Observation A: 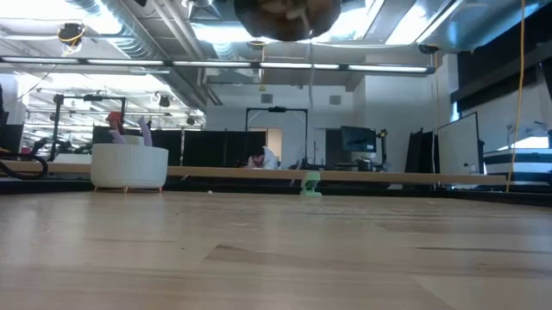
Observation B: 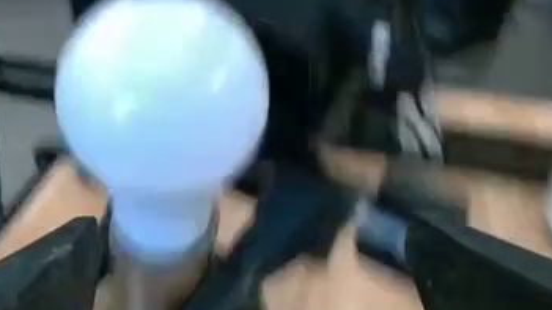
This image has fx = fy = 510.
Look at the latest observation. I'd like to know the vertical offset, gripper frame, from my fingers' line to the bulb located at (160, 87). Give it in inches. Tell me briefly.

1.0 inches up in the tool frame.

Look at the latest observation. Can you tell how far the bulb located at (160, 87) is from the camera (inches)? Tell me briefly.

Roughly 5.2 inches from the viewpoint.

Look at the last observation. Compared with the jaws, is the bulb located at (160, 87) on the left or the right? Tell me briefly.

Going by the photo, left.

